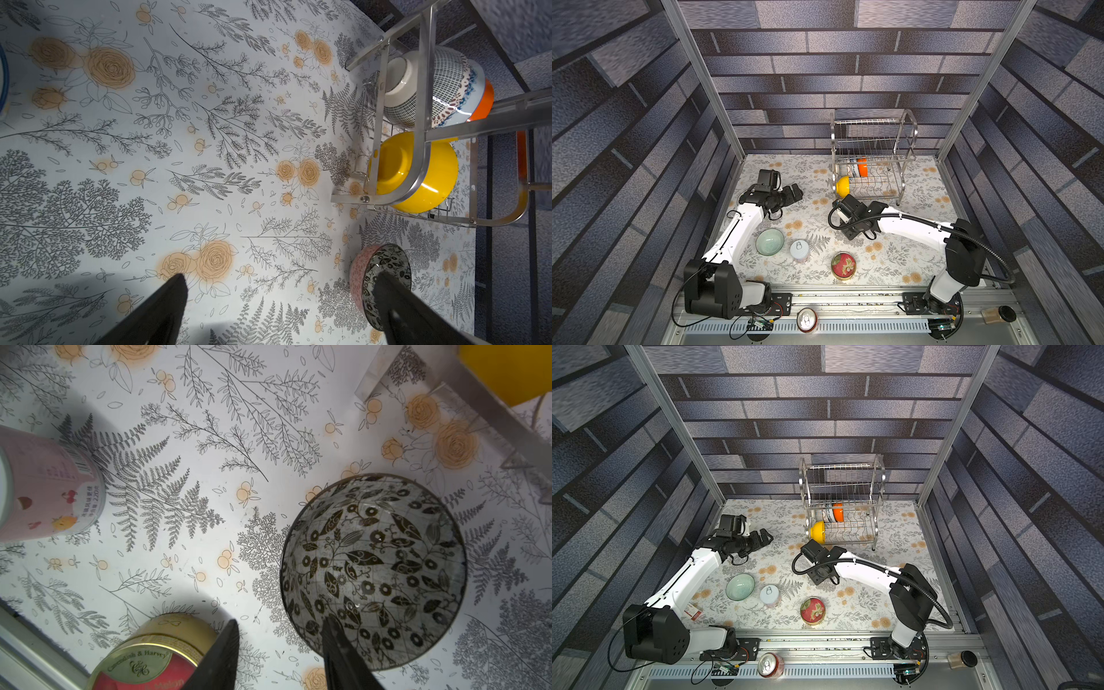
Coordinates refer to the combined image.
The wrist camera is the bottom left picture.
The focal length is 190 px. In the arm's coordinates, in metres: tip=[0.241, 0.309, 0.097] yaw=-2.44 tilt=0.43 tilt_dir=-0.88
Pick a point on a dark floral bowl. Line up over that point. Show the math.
Dark floral bowl: pixel (373, 568)
Spot straight below the gripper: (279, 604)
Error right in the image ≈ 0.080 m
Error up in the image ≈ 0.010 m
Image right, in the arm's axes = (cos(yaw), sin(yaw)) = (cos(-2.44), sin(-2.44)) = (-0.764, -0.645)
Image up, in the arm's axes = (-sin(yaw), cos(yaw)) = (0.645, -0.764)
Move = error right × image right + error up × image up = 0.080 × (-0.764, -0.645) + 0.010 × (0.645, -0.764) = (-0.055, -0.059) m
Target = tip + move = (0.241, 0.309) + (-0.055, -0.059) = (0.186, 0.250) m
Distance to move = √((-0.055)² + (-0.059)²) = 0.081 m
Lined up before the move (within 0.02 m)? 0.081 ≥ 0.02, so no
